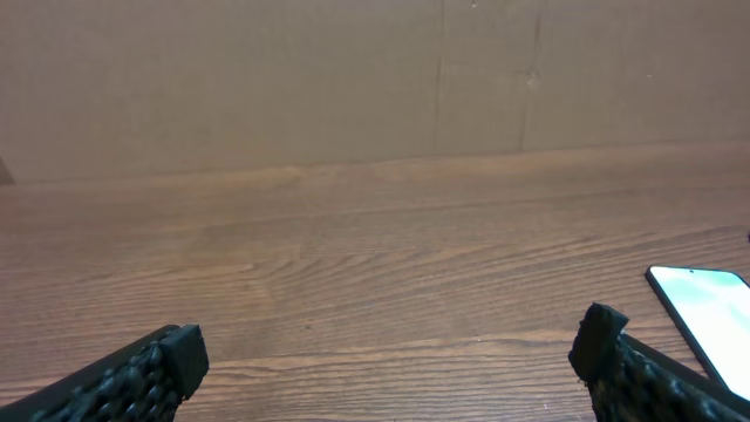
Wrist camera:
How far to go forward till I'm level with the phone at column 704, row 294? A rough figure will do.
Around 19 cm forward.
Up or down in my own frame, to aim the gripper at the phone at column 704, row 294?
Shift down.
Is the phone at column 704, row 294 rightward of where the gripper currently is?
yes
